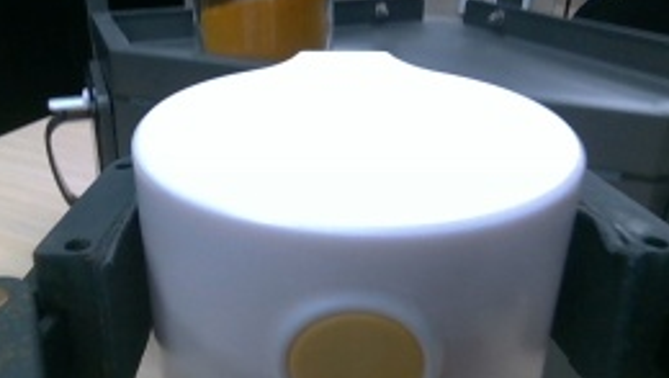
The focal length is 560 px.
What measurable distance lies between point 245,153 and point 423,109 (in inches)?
1.09

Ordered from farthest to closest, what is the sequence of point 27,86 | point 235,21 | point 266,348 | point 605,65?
point 27,86 → point 605,65 → point 235,21 → point 266,348

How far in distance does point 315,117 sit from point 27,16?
167.6 cm

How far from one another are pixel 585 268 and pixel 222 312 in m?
0.050

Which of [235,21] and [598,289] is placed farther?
[235,21]

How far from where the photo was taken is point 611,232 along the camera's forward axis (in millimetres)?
77

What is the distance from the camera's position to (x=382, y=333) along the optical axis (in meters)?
0.062

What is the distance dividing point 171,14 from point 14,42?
1.399 m

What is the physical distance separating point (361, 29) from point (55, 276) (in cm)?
31.6

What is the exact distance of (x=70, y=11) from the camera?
152.6cm

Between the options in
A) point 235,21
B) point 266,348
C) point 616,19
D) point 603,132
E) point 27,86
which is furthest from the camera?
point 27,86

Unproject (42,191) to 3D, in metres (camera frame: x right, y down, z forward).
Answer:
(-0.213, 0.002, 0.392)

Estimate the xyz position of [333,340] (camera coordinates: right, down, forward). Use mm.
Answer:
(0, 16, 63)

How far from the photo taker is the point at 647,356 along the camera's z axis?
0.077m

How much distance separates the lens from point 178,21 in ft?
1.041

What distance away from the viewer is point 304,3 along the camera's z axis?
8.23 inches

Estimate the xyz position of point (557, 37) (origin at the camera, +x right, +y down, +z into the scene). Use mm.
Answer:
(121, -83, 311)

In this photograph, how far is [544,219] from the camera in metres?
0.066

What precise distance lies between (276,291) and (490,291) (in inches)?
0.94

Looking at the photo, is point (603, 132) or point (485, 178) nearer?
point (485, 178)

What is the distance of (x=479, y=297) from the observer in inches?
2.54

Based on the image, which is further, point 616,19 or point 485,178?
point 616,19

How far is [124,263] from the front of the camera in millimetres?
75
